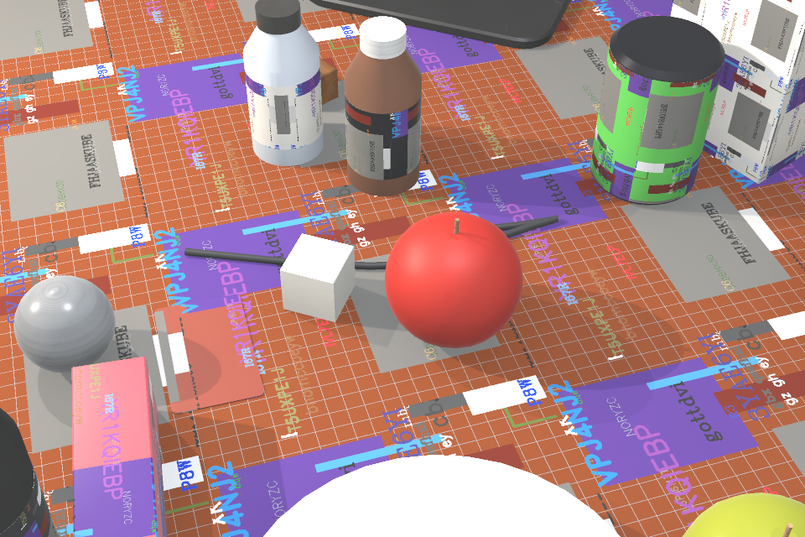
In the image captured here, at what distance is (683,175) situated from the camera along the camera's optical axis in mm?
764

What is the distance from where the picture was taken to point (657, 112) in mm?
721

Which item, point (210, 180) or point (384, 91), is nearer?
point (384, 91)

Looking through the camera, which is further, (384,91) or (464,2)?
(464,2)

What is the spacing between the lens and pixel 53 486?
0.61 meters

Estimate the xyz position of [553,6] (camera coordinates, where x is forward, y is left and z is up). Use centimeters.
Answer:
(94.8, -12.7, 22.1)

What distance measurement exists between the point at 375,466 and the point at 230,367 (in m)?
0.13

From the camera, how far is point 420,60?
2.970ft

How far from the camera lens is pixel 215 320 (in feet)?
2.29

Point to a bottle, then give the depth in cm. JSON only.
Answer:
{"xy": [283, 86], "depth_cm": 76.0}

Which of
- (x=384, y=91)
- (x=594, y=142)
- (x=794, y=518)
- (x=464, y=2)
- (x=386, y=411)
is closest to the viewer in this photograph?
(x=794, y=518)

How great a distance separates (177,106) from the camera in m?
0.86

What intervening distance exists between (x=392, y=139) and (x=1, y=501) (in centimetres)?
38.5

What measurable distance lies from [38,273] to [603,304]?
363 mm

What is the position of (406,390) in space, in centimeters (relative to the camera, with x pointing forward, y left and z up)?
(65.9, -0.2, -7.1)

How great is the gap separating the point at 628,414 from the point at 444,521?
5.30 inches

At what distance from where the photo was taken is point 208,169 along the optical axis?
0.80 meters

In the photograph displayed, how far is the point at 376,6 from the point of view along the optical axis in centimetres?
94.5
